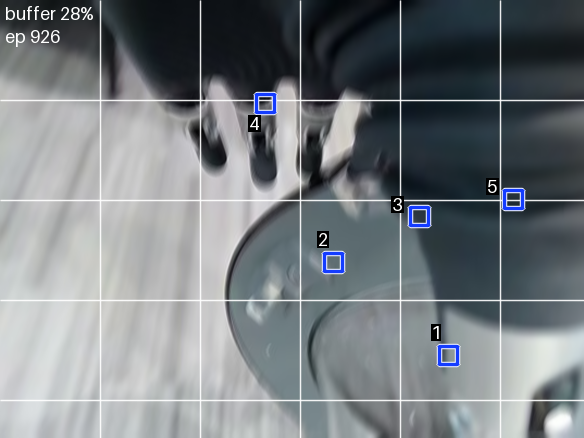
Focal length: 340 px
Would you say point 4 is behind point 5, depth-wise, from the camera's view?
yes
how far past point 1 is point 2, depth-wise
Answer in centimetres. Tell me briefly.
Roughly 6.0 cm.
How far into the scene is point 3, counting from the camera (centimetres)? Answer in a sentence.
That's 7.3 cm.
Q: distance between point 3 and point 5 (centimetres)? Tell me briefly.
Somewhere around 1.9 cm.
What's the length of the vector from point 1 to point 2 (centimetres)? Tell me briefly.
Around 6.8 cm.
